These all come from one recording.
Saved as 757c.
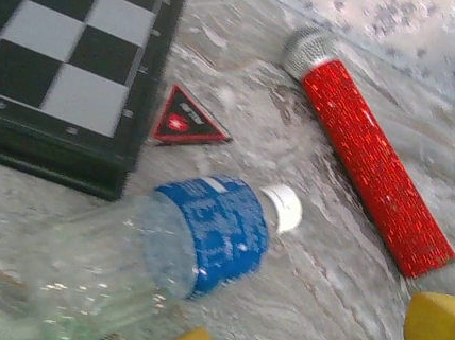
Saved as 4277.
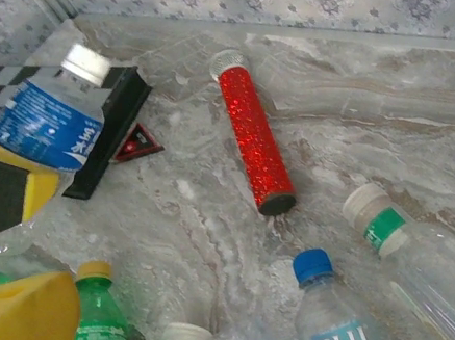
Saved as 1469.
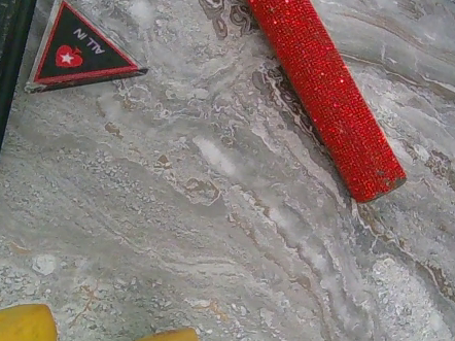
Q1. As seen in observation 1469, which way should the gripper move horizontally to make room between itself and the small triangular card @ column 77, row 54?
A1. right

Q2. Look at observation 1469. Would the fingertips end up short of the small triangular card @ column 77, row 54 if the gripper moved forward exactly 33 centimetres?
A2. no

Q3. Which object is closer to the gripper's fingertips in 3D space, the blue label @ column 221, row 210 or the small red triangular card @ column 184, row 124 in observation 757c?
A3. the blue label

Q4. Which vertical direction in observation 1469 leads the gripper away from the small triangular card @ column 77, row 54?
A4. down

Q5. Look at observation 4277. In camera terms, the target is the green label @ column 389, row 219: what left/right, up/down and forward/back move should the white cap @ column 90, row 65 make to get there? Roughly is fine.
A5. 23 centimetres right, 12 centimetres down and 1 centimetre forward

